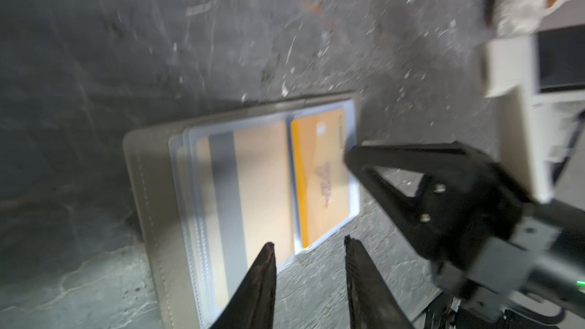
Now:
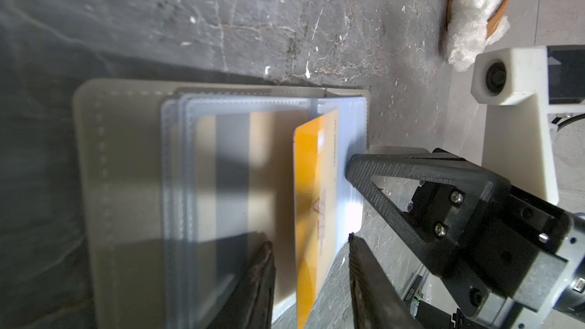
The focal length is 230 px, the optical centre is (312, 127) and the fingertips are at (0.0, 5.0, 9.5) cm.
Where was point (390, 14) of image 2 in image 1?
[389, 11]
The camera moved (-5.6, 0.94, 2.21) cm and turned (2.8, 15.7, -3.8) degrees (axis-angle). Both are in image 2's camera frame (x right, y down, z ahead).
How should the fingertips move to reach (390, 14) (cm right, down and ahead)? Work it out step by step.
In image 1: (389, 11)
Lens distortion: small
Without the rotation = (389, 11) rotated by (-2.8, -15.7, 3.8) degrees = (329, 33)
Parallax in x = 329 - 390 = -61 px
Pixels from centre = 329 - 312 = 17 px
Depth = (focal length × move right - pixels from centre × move ahead) / parallax = (230 × (-5.6) - 17 × 2.21) / (-61) = (-1288 - 37.57) / (-61) = -1325.57 / (-61) = 21.7 cm
Right of the camera ≈ 7.4 cm
Down from the camera ≈ -10.0 cm
From the fingertips = (right, down, depth) - fingertips = (7.4, -10.0, 21.7) - (0.0, 5.0, 9.5) = (7.4, -15.0, 12.2) cm
Is that point where the fingertips would close? no
